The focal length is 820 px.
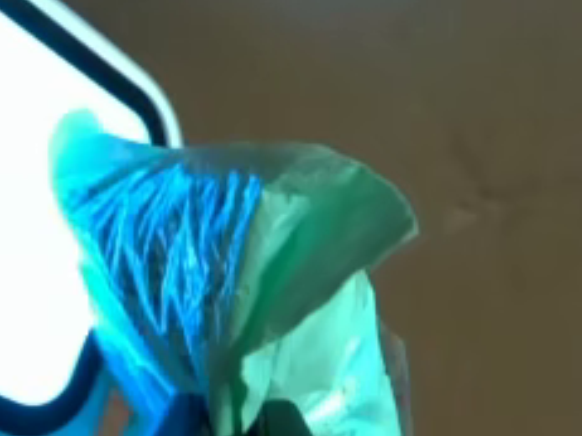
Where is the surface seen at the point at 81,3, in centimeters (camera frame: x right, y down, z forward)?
(-6.2, -6.4, 23.6)

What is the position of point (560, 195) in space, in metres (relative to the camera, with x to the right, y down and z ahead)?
(0.082, -0.007, 0.256)

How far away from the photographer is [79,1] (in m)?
0.235

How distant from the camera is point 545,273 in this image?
11.02 inches

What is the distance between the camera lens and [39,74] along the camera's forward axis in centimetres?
17.3

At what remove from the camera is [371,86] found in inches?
9.44

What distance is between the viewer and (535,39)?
0.719ft

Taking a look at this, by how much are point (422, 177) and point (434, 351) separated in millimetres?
88

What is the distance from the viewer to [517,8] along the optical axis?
0.214 meters

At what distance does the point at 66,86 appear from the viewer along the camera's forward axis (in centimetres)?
17.7

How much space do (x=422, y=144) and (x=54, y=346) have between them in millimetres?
130

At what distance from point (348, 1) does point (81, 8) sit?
8.0cm

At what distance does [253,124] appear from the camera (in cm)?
25.7

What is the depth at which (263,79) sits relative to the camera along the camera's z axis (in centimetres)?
24.5

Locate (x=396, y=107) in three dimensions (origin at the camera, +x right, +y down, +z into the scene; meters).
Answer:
(0.031, -0.033, 0.243)
